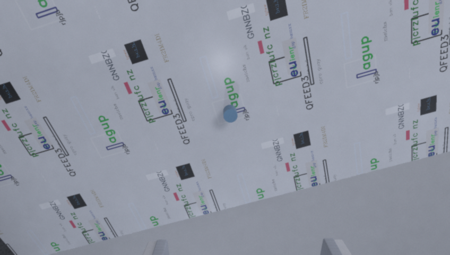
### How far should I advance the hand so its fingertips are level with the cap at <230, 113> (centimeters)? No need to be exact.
26

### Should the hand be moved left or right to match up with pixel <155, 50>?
left

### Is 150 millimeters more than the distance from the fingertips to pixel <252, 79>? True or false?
false

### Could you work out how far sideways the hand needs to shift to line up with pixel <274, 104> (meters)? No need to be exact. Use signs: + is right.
0.07

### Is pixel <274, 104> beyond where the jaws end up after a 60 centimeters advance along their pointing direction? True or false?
false

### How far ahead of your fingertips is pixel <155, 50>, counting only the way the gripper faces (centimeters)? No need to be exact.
28

